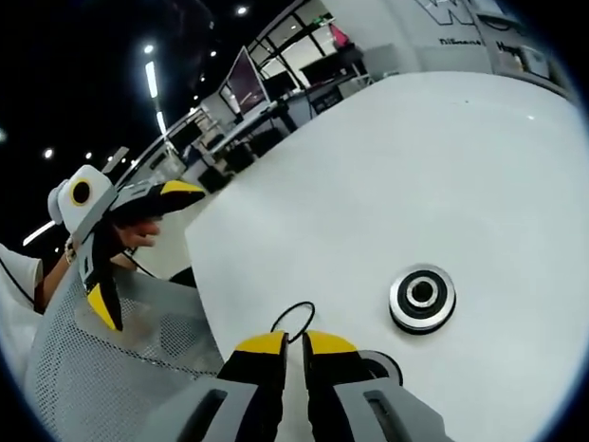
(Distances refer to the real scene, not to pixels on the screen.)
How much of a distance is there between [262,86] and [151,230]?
1.797 feet

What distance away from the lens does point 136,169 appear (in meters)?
3.977

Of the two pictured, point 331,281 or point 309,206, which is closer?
point 331,281

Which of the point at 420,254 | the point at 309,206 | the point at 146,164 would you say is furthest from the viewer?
the point at 146,164

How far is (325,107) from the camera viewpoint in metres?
1.901

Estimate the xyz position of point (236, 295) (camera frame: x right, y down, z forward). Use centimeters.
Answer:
(-6.3, 8.1, 20.1)

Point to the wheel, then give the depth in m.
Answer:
(423,297), 0.092 m

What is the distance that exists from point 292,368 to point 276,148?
0.548m

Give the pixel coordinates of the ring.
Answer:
[293,317]

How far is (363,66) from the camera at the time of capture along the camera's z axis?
173.1cm

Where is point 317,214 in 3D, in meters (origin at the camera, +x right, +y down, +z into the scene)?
(0.026, -0.007, 0.231)

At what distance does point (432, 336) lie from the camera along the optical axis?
0.085 m

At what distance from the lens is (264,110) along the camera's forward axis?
0.556m

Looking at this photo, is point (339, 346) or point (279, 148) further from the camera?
point (279, 148)

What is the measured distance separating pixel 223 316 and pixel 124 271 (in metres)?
0.156

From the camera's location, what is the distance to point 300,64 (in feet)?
9.803

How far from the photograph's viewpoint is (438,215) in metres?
0.141

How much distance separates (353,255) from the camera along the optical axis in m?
0.164

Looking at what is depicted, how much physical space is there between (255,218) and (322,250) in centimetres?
14.9
